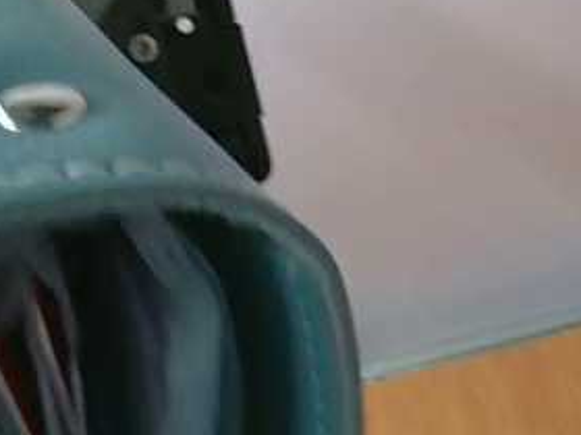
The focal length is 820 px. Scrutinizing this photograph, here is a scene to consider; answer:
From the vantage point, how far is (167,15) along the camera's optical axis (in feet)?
0.722

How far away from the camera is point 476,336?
2.565 feet

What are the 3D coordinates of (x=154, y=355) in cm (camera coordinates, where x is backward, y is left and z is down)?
(-6.4, 1.1, 1.1)

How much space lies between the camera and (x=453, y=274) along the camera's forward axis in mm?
763

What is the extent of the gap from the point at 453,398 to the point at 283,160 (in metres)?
0.247

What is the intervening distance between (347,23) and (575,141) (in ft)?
0.736

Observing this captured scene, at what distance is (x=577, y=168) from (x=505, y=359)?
0.578 ft

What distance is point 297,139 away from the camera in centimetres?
68.7

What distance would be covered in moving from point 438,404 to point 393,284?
123 mm

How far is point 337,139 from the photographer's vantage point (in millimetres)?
688

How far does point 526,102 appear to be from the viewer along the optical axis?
26.35 inches

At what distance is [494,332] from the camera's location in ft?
2.542

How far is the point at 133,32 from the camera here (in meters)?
0.195

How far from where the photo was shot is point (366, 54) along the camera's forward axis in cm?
64.4

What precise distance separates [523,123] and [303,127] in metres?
0.184

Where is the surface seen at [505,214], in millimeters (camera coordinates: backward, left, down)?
(-730, -191, -3)

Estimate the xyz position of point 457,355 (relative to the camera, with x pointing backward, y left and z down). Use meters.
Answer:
(-0.752, -0.152, 0.124)

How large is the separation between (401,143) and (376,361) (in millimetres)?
232
